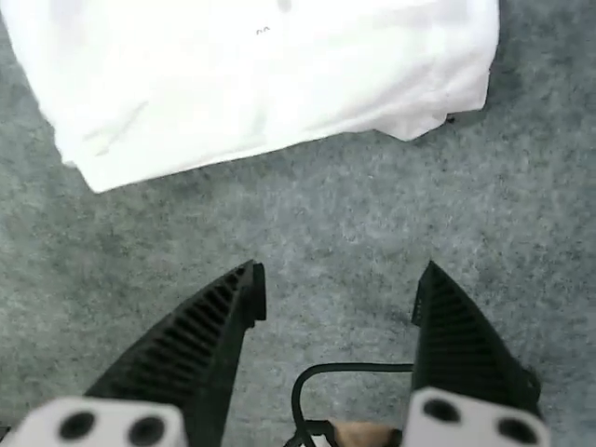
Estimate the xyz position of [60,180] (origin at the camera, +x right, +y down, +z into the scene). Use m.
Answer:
(-0.106, -0.017, 0.194)

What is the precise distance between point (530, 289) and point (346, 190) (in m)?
0.10

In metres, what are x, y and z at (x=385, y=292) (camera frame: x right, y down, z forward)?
(0.044, 0.036, 0.203)

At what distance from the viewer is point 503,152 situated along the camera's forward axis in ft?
0.57

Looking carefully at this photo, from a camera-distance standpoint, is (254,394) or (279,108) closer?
(279,108)

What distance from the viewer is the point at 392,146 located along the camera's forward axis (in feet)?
0.58

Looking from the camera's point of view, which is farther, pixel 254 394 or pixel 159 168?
pixel 254 394

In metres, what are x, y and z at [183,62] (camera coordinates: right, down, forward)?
(-0.039, -0.056, 0.154)

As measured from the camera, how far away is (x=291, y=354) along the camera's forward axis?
222 mm

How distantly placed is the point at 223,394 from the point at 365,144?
116 millimetres

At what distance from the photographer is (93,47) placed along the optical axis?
0.495 ft

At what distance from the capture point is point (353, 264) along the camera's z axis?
19.9 cm

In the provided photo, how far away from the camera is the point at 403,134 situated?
0.555 feet

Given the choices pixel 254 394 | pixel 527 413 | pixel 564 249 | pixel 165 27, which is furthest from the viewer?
pixel 254 394

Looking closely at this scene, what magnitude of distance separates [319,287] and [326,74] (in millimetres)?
100

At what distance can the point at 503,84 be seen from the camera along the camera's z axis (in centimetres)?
16.3

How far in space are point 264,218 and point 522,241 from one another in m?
0.12

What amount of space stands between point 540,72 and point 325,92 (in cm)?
8.2

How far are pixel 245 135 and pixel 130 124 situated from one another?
43 mm

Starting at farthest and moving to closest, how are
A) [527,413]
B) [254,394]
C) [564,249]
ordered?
[254,394]
[564,249]
[527,413]

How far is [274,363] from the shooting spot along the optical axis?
226 mm

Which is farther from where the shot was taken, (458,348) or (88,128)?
(88,128)

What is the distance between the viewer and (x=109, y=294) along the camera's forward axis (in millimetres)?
217
